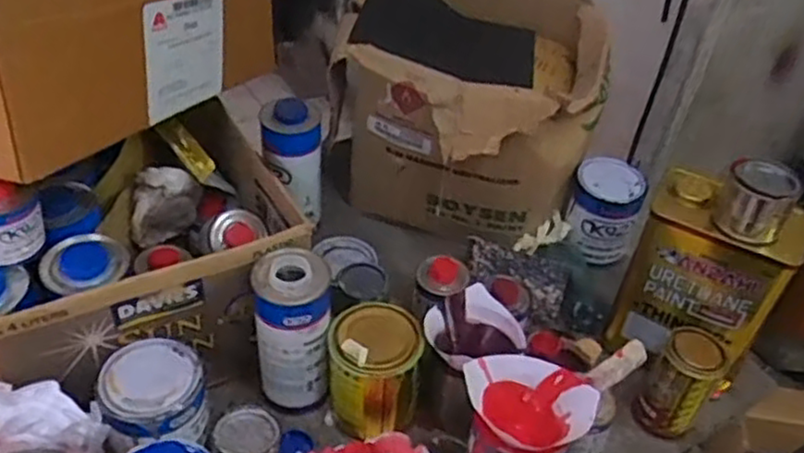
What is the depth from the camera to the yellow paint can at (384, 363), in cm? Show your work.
Edge pixels: (369, 301), (369, 438)
Physical span parallel to the image plane ≈ 15.9 cm
Apparent span = 438 − 301 = 137 px
Focal length ≈ 720 px
Distance = focal length × physical span ÷ apparent span = 720 × 15.9 ÷ 137 = 83.6 cm
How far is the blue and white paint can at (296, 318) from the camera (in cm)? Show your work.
Edge pixels: (289, 247), (294, 409)
Physical span parallel to the image plane ≈ 18.5 cm
Apparent span = √((294 − 289)² + (409 − 247)²) = 162 px
Distance = focal length × physical span ÷ apparent span = 720 × 18.5 ÷ 162 = 82.2 cm
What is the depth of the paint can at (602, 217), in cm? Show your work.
Edge pixels: (621, 159), (587, 263)
Physical span parallel to the image plane ≈ 16.5 cm
Apparent span = √((621 − 587)² + (263 − 159)²) = 109 px
Distance = focal length × physical span ÷ apparent span = 720 × 16.5 ÷ 109 = 109.0 cm
